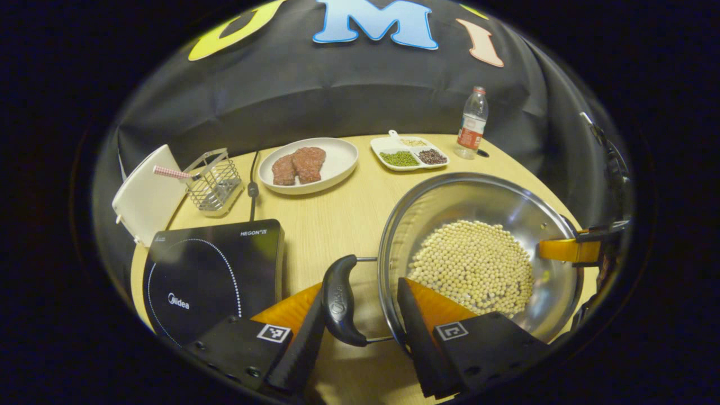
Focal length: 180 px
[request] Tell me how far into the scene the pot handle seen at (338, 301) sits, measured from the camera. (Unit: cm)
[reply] approximately 10.5 centimetres
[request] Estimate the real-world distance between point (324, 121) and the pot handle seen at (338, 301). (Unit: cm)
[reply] approximately 49.9 centimetres
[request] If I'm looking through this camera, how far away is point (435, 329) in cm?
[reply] approximately 6.5 centimetres
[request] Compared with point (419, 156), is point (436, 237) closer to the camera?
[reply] yes
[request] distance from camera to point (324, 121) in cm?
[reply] approximately 45.6 centimetres
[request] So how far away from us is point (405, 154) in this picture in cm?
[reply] approximately 37.9 centimetres
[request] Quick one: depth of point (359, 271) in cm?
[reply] approximately 20.2 centimetres
